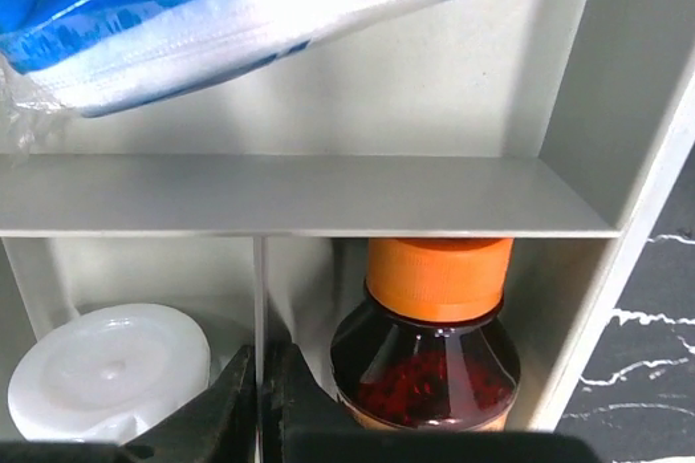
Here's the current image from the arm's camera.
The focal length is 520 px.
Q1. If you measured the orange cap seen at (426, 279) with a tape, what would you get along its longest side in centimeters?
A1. It measures roughly 2.7 centimeters.

